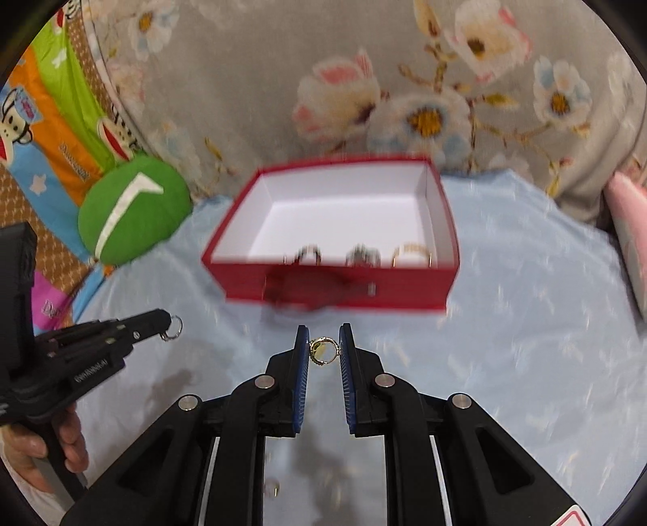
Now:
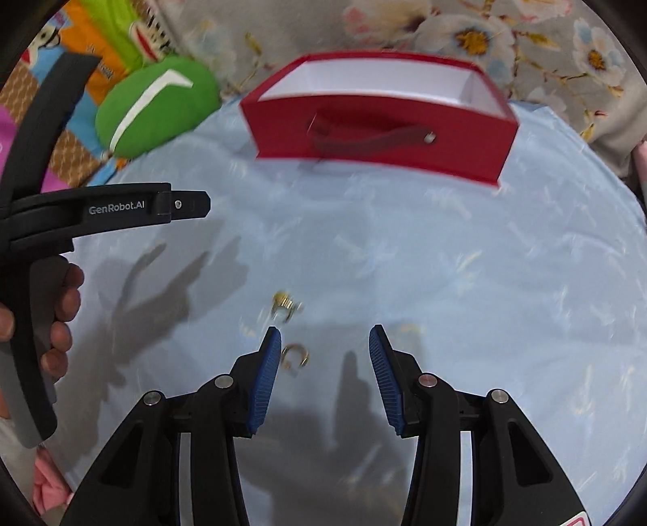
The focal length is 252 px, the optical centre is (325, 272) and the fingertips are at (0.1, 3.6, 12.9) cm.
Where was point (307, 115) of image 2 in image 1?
[259, 276]
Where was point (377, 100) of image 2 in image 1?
[318, 267]
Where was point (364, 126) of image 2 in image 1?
[311, 284]
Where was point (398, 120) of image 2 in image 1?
[342, 277]
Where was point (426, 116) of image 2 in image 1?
[366, 273]
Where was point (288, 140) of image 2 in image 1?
[248, 289]
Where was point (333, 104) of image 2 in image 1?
[280, 270]
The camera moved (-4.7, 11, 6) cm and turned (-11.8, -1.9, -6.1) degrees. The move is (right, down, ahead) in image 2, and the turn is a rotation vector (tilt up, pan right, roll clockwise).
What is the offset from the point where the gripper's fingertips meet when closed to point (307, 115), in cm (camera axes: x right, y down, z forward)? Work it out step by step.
Same point in image 1: (259, 276)
Lens distortion: too large to triangulate
Depth ≈ 24.6 cm
Right of the camera ≈ -2.0 cm
Down from the camera ≈ -17.8 cm
From the fingertips = (right, down, depth) − fingertips = (-2.0, -17.8, 24.6) − (0.1, 3.6, 12.9) = (-2.1, -21.4, 11.7) cm
Between the fingers? no
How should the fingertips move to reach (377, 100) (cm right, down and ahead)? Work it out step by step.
Same point in image 1: (318, 267)
Lens distortion: too large to triangulate
Depth ≈ 20.7 cm
Right of the camera ≈ 5.3 cm
Down from the camera ≈ -17.3 cm
From the fingertips = (right, down, depth) − fingertips = (5.3, -17.3, 20.7) − (0.1, 3.6, 12.9) = (5.2, -20.9, 7.8) cm
Between the fingers? no
